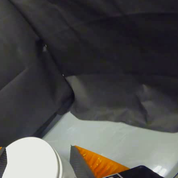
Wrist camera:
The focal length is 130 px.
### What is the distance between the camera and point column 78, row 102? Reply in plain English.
The camera is separated from point column 78, row 102 by 95.4 centimetres.

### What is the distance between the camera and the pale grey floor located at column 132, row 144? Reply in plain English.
The camera is separated from the pale grey floor located at column 132, row 144 by 60.5 centimetres.

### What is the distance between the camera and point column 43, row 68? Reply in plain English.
The camera is separated from point column 43, row 68 by 73.0 centimetres.

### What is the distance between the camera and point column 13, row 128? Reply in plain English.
The camera is separated from point column 13, row 128 by 67.3 centimetres.

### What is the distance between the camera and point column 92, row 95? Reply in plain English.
The camera is separated from point column 92, row 95 by 86.7 centimetres.

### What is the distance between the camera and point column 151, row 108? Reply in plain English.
The camera is separated from point column 151, row 108 by 64.2 centimetres.

